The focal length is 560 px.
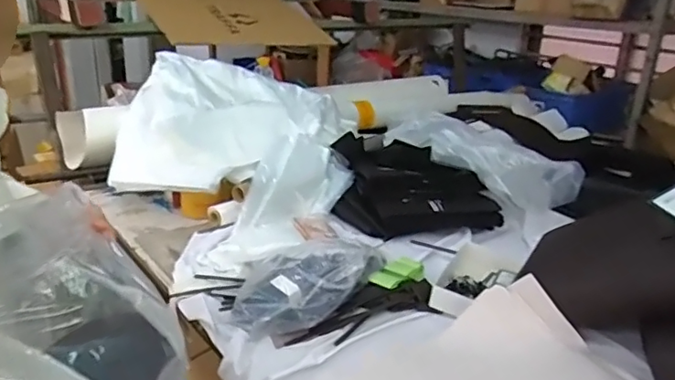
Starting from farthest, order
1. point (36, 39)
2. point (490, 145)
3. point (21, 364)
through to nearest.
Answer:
point (36, 39), point (490, 145), point (21, 364)

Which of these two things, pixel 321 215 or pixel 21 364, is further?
pixel 321 215

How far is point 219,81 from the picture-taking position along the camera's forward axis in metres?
1.687

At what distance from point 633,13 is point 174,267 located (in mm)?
2390

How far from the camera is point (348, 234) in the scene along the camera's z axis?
1.330 m

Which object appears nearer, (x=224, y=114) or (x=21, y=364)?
(x=21, y=364)

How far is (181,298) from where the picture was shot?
1.031 metres

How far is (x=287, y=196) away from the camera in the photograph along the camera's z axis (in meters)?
1.383

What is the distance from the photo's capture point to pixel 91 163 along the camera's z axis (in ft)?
5.159

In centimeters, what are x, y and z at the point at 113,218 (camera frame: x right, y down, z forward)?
(-55.5, 7.2, 138.7)

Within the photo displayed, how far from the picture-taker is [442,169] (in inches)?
57.73

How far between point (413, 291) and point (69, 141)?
1156mm

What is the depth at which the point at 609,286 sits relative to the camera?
90.4 cm

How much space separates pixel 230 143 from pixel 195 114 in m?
0.122

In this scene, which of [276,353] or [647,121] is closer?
[276,353]

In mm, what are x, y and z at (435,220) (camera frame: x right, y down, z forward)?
(243, 76, 1382)

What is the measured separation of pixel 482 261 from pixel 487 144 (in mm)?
367

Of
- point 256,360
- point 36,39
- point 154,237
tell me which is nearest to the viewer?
point 256,360

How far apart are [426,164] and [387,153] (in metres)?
0.138

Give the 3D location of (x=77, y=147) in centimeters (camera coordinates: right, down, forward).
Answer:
(-77.1, -12.6, 165.4)

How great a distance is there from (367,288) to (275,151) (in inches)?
21.17

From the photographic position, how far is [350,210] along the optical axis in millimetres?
1386

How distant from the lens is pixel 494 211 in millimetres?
1378
